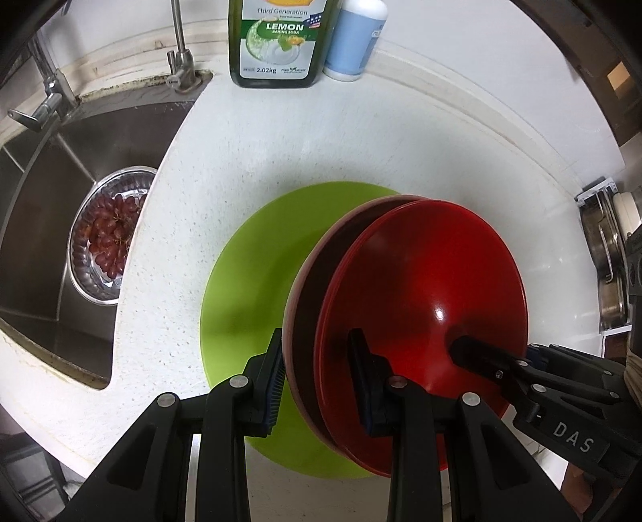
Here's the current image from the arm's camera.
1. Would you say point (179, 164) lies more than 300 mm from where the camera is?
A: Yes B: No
B
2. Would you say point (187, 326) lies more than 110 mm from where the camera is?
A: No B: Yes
B
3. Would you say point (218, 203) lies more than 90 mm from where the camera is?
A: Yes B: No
A
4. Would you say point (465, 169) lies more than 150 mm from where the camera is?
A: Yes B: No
A
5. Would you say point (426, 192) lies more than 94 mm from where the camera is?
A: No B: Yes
B
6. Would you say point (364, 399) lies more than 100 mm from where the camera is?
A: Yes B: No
B
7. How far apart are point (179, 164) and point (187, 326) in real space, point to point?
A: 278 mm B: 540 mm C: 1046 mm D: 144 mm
D
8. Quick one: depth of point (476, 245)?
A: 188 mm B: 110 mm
B
